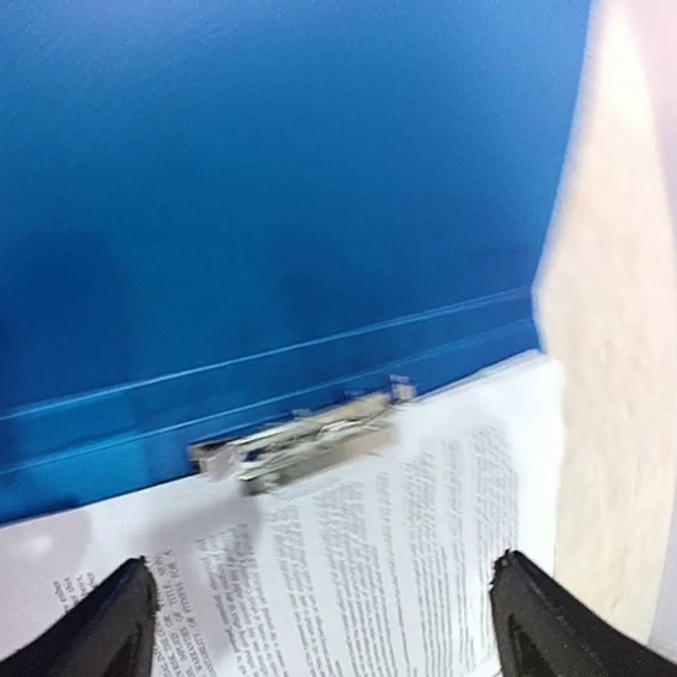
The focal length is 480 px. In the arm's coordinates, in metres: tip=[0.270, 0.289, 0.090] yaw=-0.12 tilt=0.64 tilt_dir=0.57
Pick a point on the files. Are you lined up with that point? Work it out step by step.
Files: at (429, 536)
Spot straight below the gripper: (209, 479)
Error right in the image ≈ 0.106 m
Error up in the image ≈ -0.052 m
Image right, in the arm's axes = (cos(yaw), sin(yaw)) = (cos(-0.12), sin(-0.12)) = (0.993, -0.120)
Image up, in the arm's axes = (-sin(yaw), cos(yaw)) = (0.120, 0.993)
Move = error right × image right + error up × image up = 0.106 × (0.993, -0.120) + (-0.052) × (0.120, 0.993) = (0.099, -0.064) m
New position = tip + move = (0.270, 0.289) + (0.099, -0.064) = (0.369, 0.225) m
Length of the move = √(0.099² + (-0.064)²) = 0.118 m
Lined up (within 0.02 m)? 0.118 ≥ 0.02, so no
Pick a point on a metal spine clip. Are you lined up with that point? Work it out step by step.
Metal spine clip: at (302, 446)
Spot straight below the gripper: (209, 479)
Error right in the image ≈ 0.038 m
Error up in the image ≈ 0.008 m
Image right, in the arm's axes = (cos(yaw), sin(yaw)) = (cos(-0.12), sin(-0.12)) = (0.993, -0.120)
Image up, in the arm's axes = (-sin(yaw), cos(yaw)) = (0.120, 0.993)
Move = error right × image right + error up × image up = 0.038 × (0.993, -0.120) + 0.008 × (0.120, 0.993) = (0.039, 0.003) m
New position = tip + move = (0.270, 0.289) + (0.039, 0.003) = (0.309, 0.292) m
Length of the move = √(0.039² + 0.003²) = 0.039 m
Lined up (within 0.02 m)? 0.039 ≥ 0.02, so no
